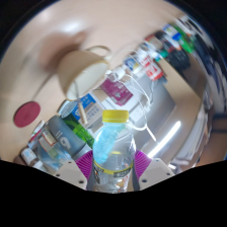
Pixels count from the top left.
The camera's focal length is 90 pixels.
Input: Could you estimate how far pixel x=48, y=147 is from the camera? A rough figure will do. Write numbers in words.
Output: Twenty-eight centimetres.
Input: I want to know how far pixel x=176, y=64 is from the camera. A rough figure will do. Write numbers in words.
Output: Thirty-six centimetres.
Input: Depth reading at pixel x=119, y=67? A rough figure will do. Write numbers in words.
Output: Forty centimetres.
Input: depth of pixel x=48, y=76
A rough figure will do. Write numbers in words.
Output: Twelve centimetres.
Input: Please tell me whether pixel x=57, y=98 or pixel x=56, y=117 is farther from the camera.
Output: Pixel x=56, y=117.
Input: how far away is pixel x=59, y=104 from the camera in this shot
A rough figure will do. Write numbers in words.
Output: Twenty-seven centimetres.
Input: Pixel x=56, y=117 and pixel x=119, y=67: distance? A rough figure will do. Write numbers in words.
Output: Thirty-seven centimetres.
